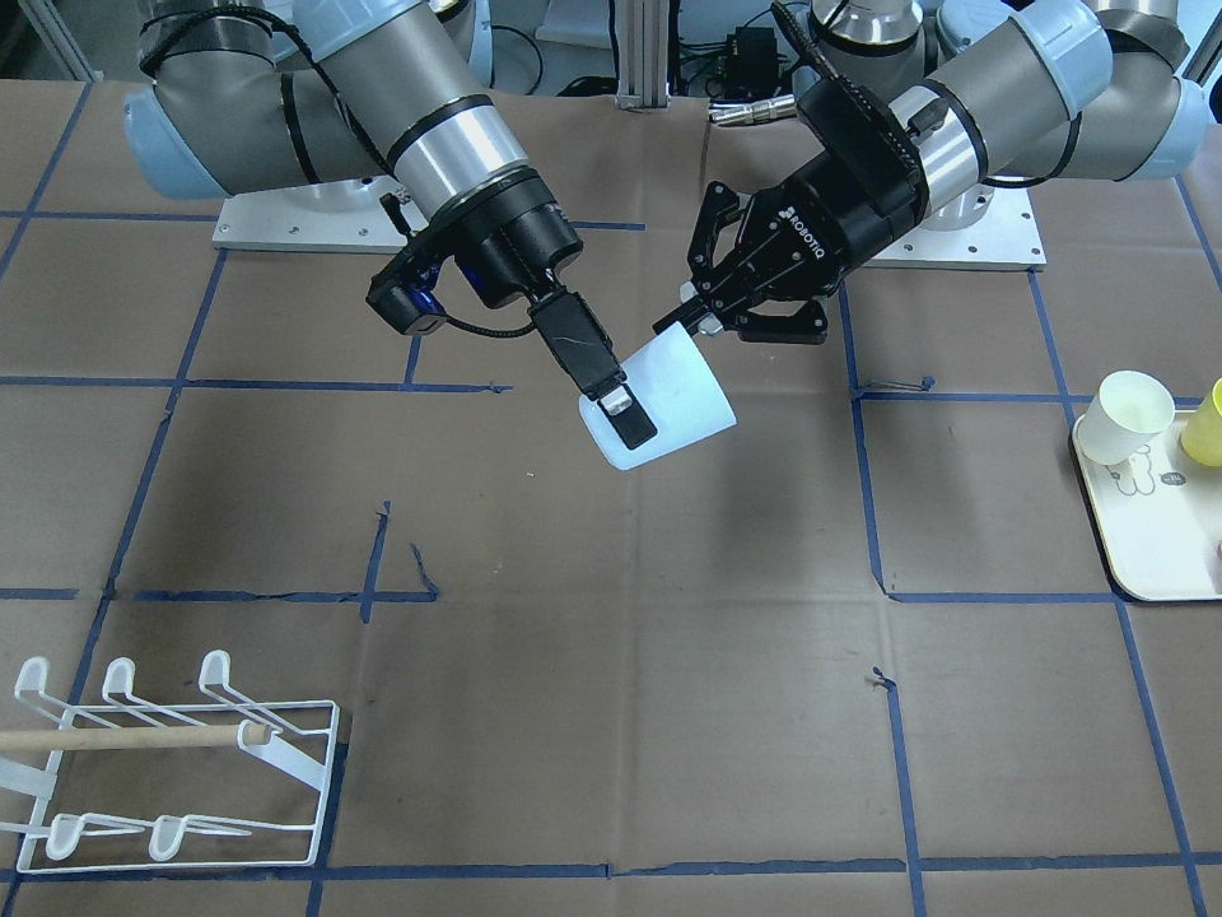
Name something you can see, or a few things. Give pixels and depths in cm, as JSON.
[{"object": "white wire cup rack", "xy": [227, 780], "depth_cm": 75.2}]
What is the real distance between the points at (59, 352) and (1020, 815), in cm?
107.9
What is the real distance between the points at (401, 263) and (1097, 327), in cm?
82.5
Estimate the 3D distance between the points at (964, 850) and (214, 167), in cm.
78.0
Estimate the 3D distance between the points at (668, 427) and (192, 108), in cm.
38.0
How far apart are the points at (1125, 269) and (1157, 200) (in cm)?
14.1
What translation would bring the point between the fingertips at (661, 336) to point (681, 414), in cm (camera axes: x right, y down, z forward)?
1.4, 5.3, -3.0
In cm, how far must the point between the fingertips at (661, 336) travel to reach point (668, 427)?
6.8
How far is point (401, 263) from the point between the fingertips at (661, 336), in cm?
16.8
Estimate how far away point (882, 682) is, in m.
0.823
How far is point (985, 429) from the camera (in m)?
0.969
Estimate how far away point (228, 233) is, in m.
1.041
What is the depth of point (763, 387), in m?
0.983
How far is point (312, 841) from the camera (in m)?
0.731
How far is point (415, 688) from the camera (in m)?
0.801
